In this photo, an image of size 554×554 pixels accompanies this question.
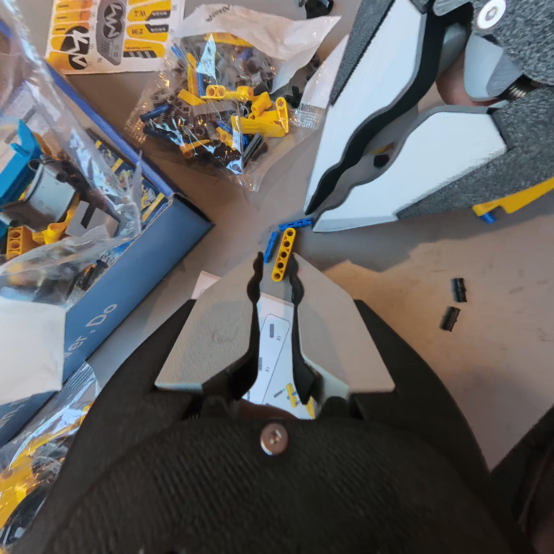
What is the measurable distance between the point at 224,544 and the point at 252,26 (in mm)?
234

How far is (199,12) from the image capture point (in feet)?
0.53

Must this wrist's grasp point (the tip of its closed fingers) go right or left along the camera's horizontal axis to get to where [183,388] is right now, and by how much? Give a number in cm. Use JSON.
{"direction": "left", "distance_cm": 2.5}

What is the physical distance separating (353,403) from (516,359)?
0.531 ft

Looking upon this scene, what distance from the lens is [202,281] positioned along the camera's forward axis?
7.02 inches

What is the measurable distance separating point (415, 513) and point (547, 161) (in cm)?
9.4

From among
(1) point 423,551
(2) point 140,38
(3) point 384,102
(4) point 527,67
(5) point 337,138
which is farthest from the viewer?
(2) point 140,38

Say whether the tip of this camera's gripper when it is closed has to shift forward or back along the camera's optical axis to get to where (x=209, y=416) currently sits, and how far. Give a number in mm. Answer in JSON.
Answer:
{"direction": "back", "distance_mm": 96}

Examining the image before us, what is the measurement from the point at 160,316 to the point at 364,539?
178mm

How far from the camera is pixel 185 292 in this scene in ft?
0.59

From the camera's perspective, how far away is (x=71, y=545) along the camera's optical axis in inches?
1.46

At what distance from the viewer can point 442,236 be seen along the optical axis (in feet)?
0.53

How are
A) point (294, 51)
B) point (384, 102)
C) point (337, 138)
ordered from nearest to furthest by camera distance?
point (384, 102)
point (337, 138)
point (294, 51)

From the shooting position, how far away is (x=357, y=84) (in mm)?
100

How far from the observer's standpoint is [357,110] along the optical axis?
0.10m

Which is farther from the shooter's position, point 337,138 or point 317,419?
point 337,138

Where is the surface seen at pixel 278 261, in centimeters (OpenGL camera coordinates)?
(0.1, 1.1, -16.6)

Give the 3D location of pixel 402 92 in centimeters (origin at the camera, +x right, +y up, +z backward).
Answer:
(4.8, 7.0, -8.8)

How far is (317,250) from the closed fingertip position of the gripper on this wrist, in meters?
0.04

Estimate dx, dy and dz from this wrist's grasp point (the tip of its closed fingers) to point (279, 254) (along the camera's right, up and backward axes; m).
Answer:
(0.002, 0.001, -0.014)

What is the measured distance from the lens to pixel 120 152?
0.20 metres

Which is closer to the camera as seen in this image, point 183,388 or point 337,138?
point 183,388

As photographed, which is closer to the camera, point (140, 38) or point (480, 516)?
point (480, 516)

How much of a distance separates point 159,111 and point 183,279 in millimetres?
124

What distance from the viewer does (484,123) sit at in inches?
2.87

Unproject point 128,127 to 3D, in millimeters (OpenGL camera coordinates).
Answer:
(-110, 111, -172)

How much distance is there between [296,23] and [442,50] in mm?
122
